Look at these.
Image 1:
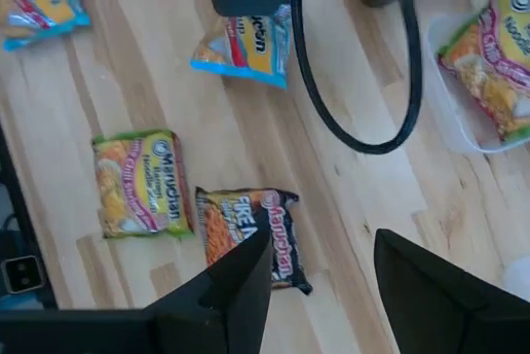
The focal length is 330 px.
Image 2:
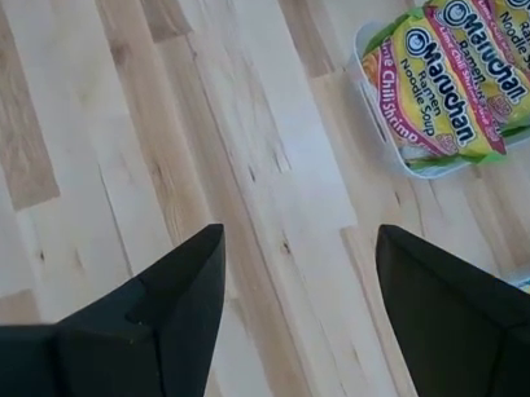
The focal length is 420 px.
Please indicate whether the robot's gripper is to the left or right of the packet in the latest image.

left

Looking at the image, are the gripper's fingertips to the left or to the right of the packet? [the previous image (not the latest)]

right

